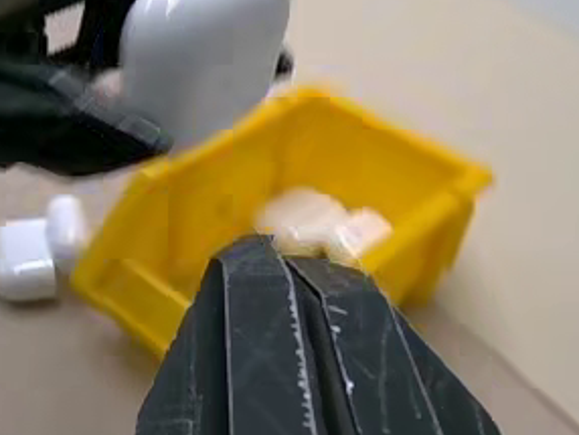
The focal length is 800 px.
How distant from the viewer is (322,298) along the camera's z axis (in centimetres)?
7.7

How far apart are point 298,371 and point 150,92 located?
0.149m

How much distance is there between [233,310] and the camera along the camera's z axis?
0.239 feet

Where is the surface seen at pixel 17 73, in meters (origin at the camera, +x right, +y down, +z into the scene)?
(-0.073, -0.039, 0.210)

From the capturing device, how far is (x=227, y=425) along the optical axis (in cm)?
6.2

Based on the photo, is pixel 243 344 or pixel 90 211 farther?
pixel 90 211

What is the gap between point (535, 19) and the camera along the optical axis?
79.4 cm

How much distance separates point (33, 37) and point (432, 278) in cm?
24.1

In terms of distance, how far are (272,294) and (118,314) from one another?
28.4 cm

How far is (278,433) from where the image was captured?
61 mm

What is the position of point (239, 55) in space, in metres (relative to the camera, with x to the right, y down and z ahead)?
(-0.013, -0.043, 0.211)

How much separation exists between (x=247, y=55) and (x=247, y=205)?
8.23 inches

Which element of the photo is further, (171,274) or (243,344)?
(171,274)

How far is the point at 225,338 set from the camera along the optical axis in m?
0.070

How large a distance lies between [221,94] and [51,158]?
0.050m

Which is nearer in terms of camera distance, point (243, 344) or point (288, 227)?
point (243, 344)

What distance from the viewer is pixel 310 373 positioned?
0.067 metres

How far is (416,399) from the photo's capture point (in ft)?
0.218

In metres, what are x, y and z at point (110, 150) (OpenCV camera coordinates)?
(-0.046, -0.017, 0.204)

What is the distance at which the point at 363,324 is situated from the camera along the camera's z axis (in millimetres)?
73

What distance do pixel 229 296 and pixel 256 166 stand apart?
34.1 centimetres
